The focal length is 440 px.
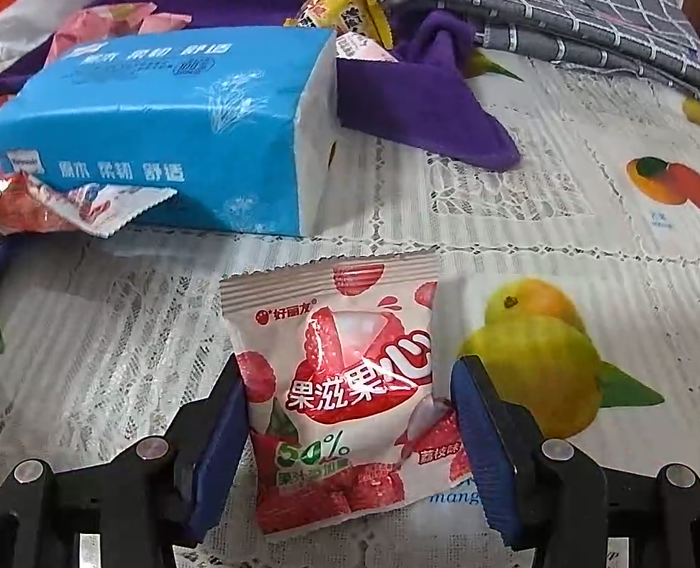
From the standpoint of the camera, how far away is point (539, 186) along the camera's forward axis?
194 mm

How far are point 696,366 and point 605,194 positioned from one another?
0.330ft

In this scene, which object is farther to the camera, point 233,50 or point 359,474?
point 233,50

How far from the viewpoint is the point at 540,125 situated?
9.12 inches

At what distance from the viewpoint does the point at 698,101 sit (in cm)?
29.0

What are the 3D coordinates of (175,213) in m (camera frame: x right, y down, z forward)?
(-0.071, -0.028, 0.166)

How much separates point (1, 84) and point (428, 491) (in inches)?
13.59

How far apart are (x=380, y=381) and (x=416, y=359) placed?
0.036ft

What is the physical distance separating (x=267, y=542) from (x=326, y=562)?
16 millimetres

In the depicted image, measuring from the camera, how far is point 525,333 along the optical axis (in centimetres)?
14.2

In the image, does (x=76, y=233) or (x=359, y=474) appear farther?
(x=76, y=233)

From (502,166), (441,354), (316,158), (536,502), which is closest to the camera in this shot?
(536,502)

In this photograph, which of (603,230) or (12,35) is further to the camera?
(12,35)

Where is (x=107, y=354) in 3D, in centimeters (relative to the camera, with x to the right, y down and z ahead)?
(-8.3, 2.5, 13.3)

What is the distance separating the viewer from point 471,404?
0.099m

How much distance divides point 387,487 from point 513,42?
0.324 m

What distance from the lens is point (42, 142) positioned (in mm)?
144

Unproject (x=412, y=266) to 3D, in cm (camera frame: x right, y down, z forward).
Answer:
(1.7, -0.5, 12.0)

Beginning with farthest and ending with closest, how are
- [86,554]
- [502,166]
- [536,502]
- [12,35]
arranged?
[12,35] → [502,166] → [86,554] → [536,502]

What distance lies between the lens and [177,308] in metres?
0.147

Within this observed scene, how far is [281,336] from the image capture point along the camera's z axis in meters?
0.105

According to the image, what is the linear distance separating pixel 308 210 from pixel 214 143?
1.73 inches

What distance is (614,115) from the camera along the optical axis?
0.818ft
